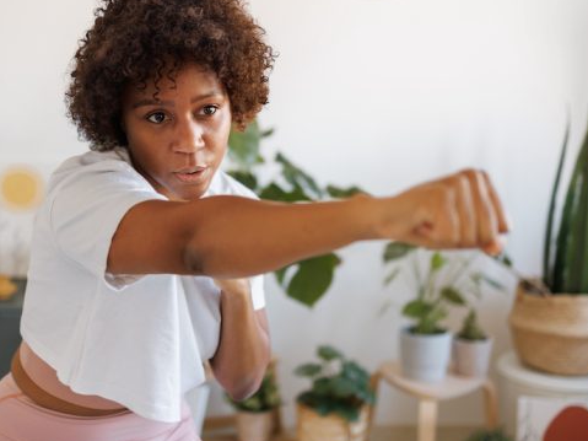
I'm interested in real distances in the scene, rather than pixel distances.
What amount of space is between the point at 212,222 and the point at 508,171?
2.74 m

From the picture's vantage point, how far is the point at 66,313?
128 cm

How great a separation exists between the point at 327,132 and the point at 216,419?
106cm

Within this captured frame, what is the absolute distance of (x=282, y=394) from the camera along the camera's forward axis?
3.58 meters

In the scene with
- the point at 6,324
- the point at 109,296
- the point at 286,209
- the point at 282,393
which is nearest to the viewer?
the point at 286,209

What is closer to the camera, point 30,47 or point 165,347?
point 165,347

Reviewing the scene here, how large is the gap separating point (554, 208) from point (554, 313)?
37 cm

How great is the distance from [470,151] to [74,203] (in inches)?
101

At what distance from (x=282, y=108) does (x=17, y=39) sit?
0.92 metres

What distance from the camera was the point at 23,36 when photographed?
3243 millimetres

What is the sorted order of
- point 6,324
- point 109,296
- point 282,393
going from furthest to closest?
point 282,393 → point 6,324 → point 109,296

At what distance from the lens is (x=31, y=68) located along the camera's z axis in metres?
3.26

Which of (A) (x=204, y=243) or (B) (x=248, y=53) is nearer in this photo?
(A) (x=204, y=243)

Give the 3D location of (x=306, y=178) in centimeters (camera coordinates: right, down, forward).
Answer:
(4, -12, 287)

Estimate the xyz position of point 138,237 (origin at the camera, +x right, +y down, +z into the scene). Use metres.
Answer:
(-0.16, 0.02, 0.99)

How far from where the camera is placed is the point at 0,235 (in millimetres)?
3242

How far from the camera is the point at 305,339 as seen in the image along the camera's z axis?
3.56 meters

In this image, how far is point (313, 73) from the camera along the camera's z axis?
3.41 metres

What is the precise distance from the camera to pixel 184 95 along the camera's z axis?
4.05ft

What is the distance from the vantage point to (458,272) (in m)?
3.56

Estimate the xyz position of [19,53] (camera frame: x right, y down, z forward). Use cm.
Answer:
(-92, -56, 325)

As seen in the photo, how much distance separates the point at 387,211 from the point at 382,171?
2686 millimetres

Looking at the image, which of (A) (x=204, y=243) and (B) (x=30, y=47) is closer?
(A) (x=204, y=243)
